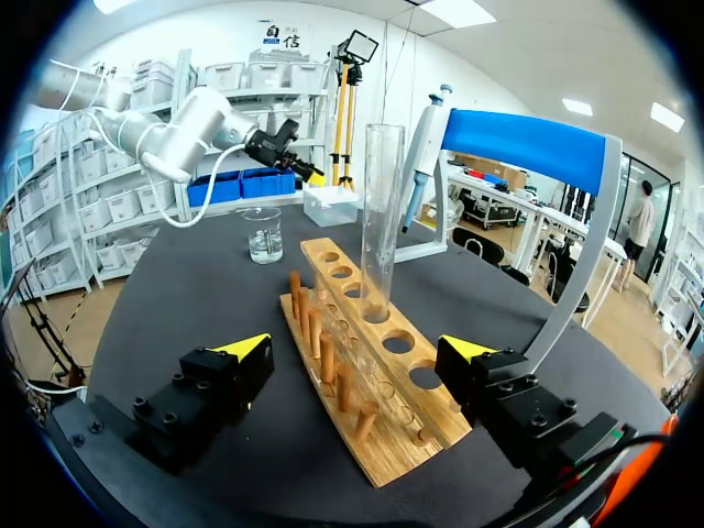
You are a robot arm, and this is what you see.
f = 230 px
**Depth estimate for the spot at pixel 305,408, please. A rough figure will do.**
168 millimeters

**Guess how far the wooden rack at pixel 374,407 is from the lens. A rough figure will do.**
108 millimeters

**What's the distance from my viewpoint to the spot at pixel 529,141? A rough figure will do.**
176 millimeters

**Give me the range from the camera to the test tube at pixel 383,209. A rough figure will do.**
120 millimeters

